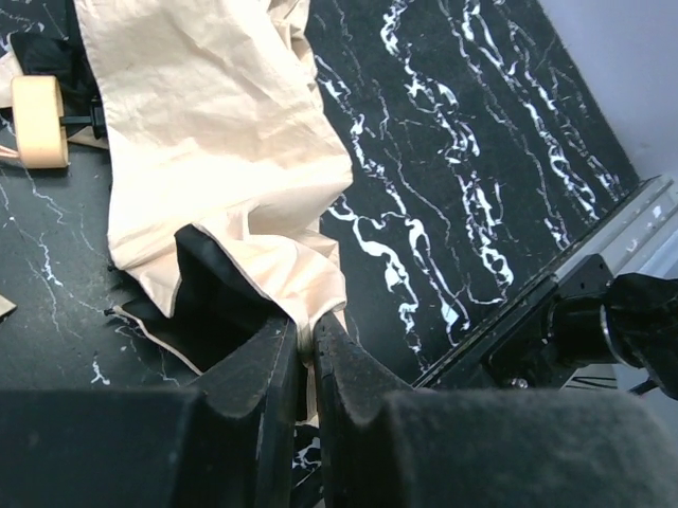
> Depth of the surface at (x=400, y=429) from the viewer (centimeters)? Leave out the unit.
3.5
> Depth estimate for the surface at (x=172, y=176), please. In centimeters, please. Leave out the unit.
25.0
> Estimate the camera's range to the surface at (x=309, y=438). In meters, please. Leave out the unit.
0.312
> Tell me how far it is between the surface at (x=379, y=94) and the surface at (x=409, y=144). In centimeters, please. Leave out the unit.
5.1
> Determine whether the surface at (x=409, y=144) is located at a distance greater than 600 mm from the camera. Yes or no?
No.
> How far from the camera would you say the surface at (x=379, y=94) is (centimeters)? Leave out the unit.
40.9
